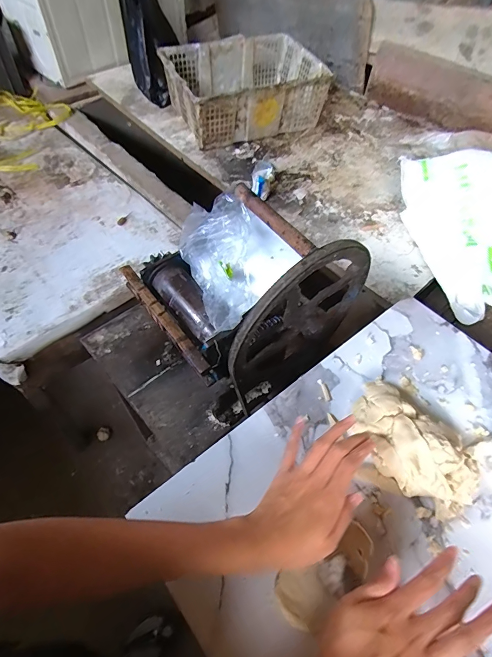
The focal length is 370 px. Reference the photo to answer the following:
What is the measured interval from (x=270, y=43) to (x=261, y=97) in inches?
14.70

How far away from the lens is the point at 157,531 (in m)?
0.313

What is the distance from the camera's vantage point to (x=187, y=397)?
0.705 m

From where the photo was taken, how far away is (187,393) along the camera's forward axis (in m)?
0.709

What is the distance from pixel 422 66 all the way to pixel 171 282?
1279mm

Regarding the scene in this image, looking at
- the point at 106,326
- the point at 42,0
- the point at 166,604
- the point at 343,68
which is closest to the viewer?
the point at 106,326

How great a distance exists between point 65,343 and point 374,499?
2.393 ft

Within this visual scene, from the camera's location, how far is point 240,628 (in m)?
0.334

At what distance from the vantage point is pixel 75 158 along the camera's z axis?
3.810 feet

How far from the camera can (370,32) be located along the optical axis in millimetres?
1296

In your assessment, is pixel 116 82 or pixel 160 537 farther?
pixel 116 82

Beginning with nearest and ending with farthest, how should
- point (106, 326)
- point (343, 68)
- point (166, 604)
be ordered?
1. point (106, 326)
2. point (166, 604)
3. point (343, 68)

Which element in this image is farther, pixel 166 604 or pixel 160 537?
pixel 166 604

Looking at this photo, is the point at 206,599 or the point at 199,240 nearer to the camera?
the point at 206,599

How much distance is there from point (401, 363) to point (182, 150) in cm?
97.7

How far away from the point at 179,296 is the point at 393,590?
0.416 meters

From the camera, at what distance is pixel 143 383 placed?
720mm

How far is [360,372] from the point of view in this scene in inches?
19.47

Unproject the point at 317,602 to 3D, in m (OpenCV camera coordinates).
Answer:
(0.066, 0.252, 0.340)

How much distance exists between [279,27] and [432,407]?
1.687m

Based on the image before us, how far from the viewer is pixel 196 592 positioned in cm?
34.8

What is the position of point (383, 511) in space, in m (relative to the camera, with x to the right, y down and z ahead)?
(0.146, 0.194, 0.393)

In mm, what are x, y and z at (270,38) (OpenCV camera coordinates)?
(83, -999, 1276)
